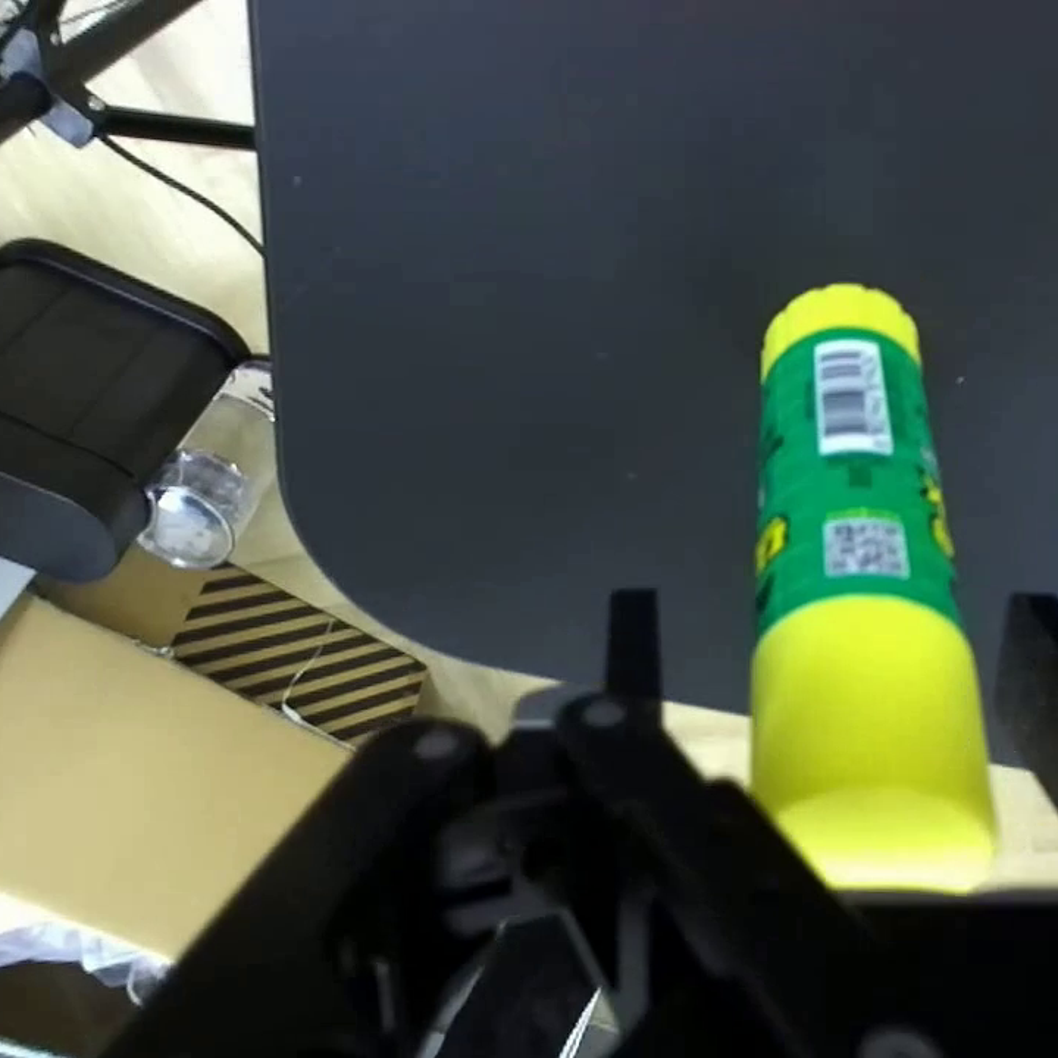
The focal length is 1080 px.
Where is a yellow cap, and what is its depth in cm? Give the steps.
Position in the image: (836, 306)
Endpoints: (766, 335), (912, 319)
Span in the image = √((912 - 766)² + (335 - 319)²) = 147 px
Physical span ≈ 2.7 cm
Depth = focal length × physical span / span in the image = 1080 × 2.7 / 147 = 19.8 cm
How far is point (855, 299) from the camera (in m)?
0.199
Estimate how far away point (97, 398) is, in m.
0.996
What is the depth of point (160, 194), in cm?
102.7
